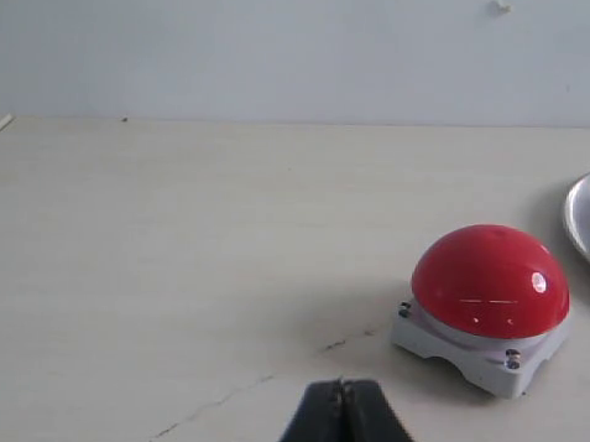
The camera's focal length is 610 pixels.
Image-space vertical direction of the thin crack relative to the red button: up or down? down
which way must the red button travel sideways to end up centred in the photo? left
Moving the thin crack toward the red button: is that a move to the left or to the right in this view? right
